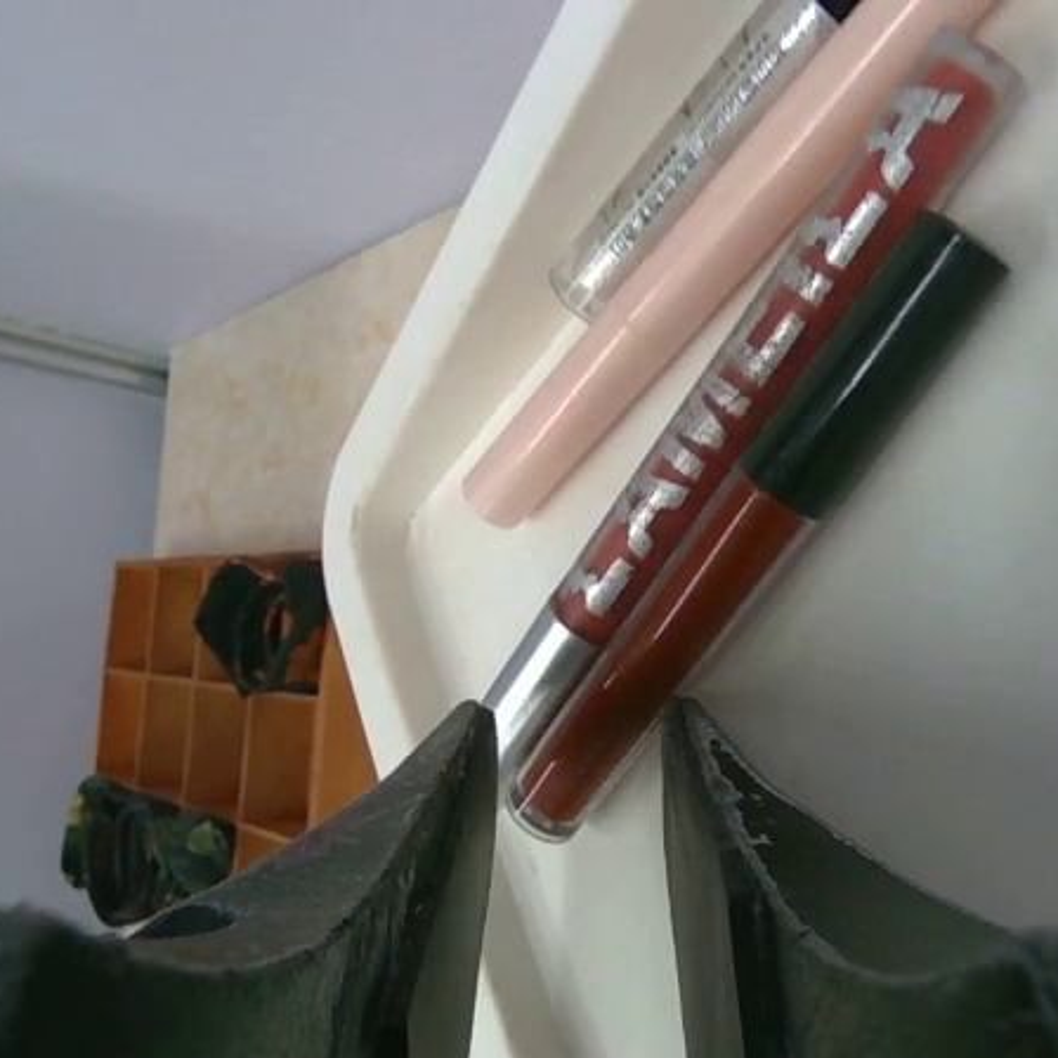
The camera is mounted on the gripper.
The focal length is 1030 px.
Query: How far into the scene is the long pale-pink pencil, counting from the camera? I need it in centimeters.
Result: approximately 13.7 cm
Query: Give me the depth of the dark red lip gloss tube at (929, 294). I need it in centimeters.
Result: approximately 12.2 cm
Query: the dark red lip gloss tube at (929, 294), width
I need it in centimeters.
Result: approximately 1.2 cm
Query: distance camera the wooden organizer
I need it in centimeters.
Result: approximately 64.7 cm
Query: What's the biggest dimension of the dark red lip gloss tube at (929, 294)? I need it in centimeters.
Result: approximately 10.0 cm
